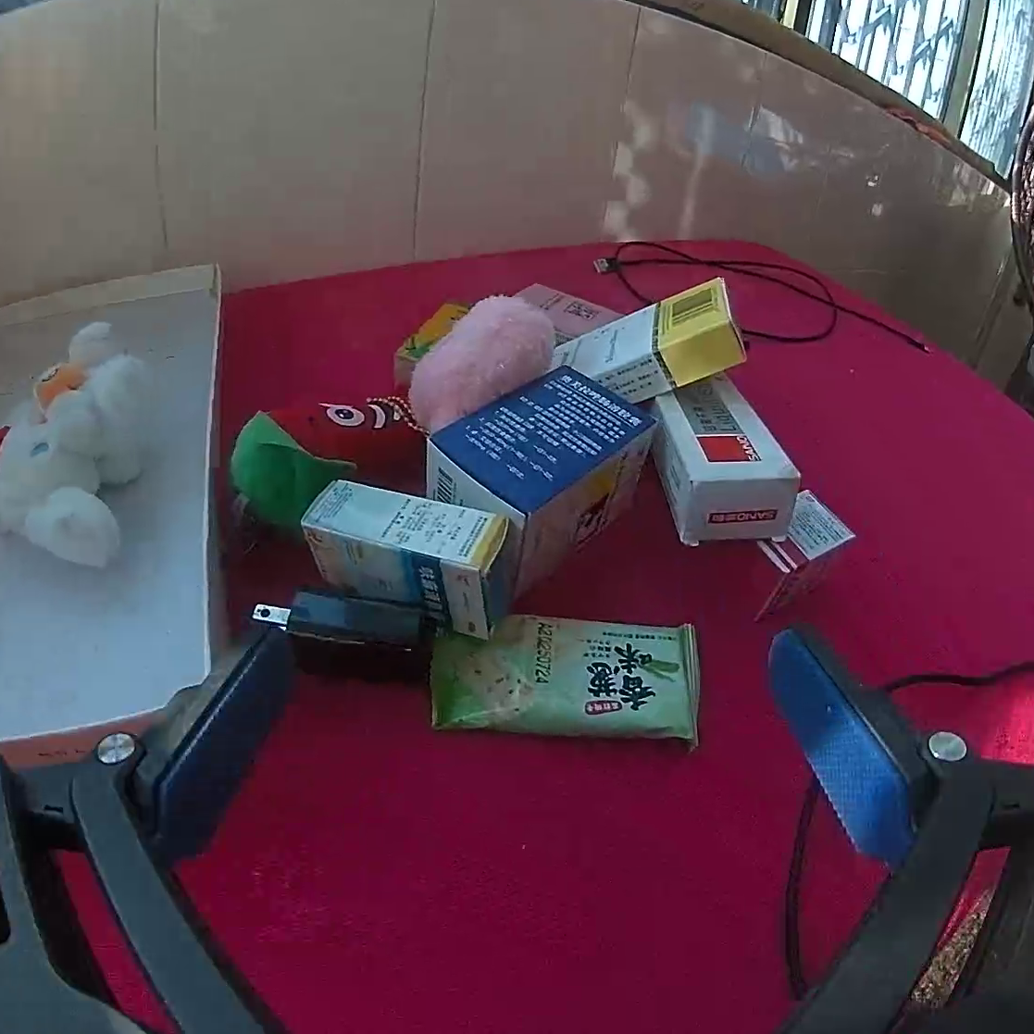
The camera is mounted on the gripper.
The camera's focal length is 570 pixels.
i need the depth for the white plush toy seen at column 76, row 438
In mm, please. 179 millimeters
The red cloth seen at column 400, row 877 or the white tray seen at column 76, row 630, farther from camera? The white tray
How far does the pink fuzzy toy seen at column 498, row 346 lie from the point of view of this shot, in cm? 22.3 centimeters
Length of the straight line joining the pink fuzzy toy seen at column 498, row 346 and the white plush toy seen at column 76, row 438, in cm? 18.2 centimeters
